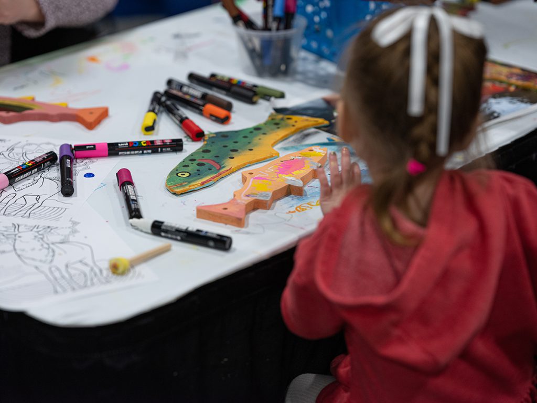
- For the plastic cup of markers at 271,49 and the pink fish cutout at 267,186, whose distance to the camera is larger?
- the plastic cup of markers
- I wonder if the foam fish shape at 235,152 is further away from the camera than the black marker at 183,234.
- yes
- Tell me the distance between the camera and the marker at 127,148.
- approximately 120.1 centimetres
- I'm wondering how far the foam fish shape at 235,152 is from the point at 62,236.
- approximately 28.8 centimetres
